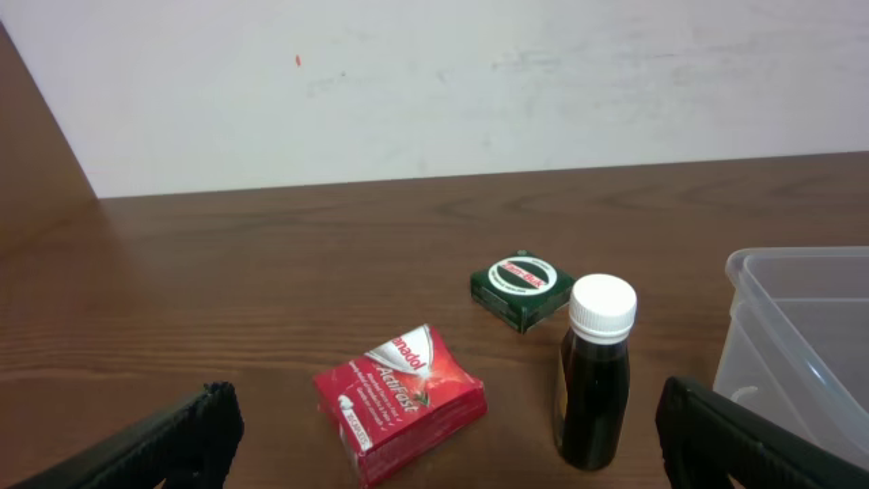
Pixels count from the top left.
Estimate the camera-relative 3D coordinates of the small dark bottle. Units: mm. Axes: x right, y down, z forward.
(76, 67, 217)
